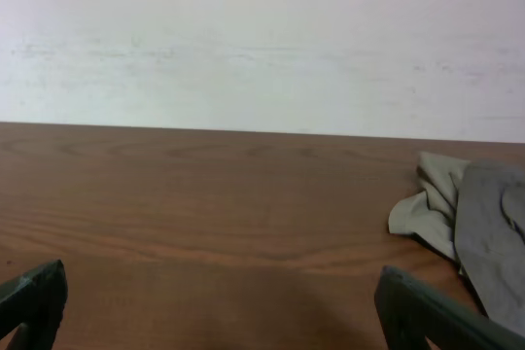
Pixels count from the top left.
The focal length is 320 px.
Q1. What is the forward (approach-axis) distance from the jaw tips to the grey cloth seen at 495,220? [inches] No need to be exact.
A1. Around 7in

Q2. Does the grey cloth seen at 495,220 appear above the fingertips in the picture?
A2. Yes

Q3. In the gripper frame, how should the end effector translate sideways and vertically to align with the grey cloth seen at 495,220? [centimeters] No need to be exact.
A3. 26cm to the right, then 9cm down

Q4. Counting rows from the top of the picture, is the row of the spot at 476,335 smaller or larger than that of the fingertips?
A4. Larger

